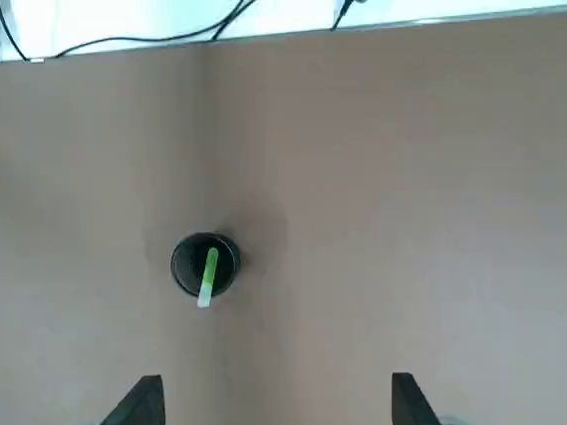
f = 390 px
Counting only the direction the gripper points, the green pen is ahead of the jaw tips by 0.354 meters.
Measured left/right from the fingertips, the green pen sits 0.123 meters to the left.
